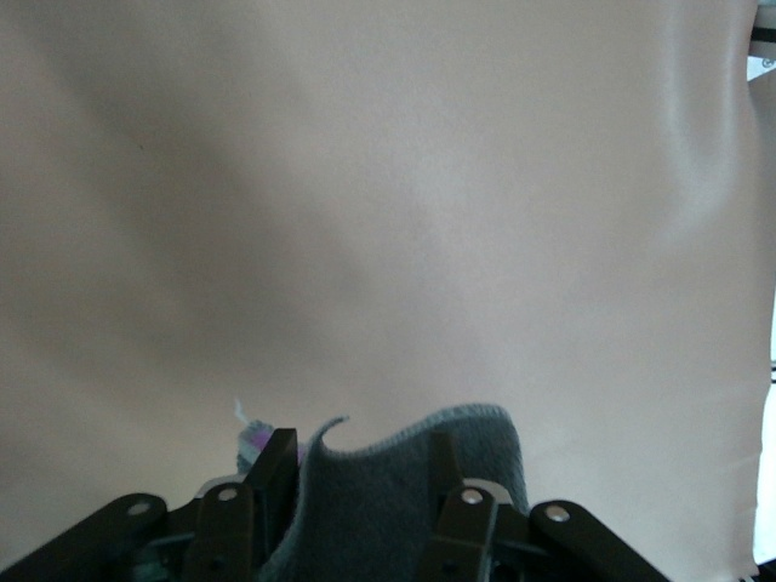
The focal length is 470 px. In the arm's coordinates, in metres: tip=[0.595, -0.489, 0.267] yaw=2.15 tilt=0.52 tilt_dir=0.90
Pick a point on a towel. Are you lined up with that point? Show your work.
Towel: at (388, 497)
Where the gripper would land: (362, 473)
Gap right in the image ≈ 0.007 m
Gap up in the image ≈ 0.005 m (measured parallel to the ground, though from here the point appears below the landing spot)
Image right, in the arm's axes = (cos(yaw), sin(yaw)) = (cos(2.15), sin(2.15)) = (-0.547, 0.837)
Image up, in the arm's axes = (-sin(yaw), cos(yaw)) = (-0.837, -0.547)
Move = gap right × image right + gap up × image up = 0.007 × (-0.547, 0.837) + 0.005 × (-0.837, -0.547) = (-0.008, 0.003) m
New position = tip + move = (0.595, -0.489) + (-0.008, 0.003) = (0.587, -0.486) m
Distance to move = √((-0.008)² + 0.003²) = 0.009 m
Lined up (within 0.02 m)? 0.009 < 0.02, so yes
